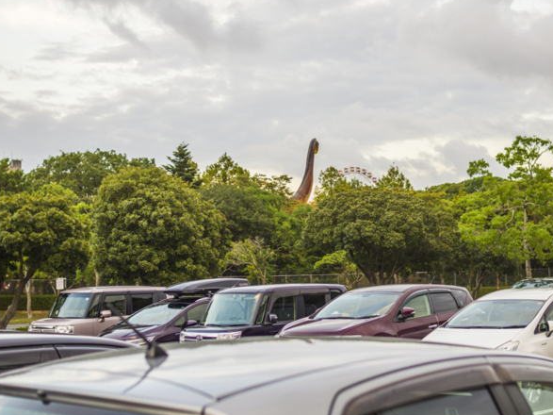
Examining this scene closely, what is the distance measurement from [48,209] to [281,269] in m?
28.2

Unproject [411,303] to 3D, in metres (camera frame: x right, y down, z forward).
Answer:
(2.59, 1.84, 12.62)

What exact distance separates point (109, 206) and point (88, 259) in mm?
6542

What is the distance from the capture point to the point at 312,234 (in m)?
42.9

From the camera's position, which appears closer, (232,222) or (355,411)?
(355,411)

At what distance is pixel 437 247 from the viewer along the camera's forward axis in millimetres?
41212

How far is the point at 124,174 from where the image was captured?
37.7 meters

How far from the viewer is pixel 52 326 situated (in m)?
17.3

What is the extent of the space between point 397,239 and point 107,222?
16.9m

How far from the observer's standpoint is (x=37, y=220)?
28.1 metres

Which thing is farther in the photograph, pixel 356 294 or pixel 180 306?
pixel 180 306

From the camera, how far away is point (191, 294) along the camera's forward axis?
58.3 ft

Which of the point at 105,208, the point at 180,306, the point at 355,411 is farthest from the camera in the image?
the point at 105,208

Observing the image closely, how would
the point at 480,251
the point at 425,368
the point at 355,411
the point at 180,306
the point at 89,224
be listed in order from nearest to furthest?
the point at 355,411
the point at 425,368
the point at 180,306
the point at 89,224
the point at 480,251

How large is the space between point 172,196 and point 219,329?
23724 mm

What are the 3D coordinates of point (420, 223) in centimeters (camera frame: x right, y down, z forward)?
(899, 97, 4077)

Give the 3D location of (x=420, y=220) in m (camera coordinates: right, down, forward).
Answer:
(8.99, 0.80, 40.76)

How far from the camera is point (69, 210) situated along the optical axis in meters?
30.0

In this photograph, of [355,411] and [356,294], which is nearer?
[355,411]

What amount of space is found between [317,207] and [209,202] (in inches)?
283

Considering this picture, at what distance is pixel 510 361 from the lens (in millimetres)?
2517

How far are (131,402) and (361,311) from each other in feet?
35.6

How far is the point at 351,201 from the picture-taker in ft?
139
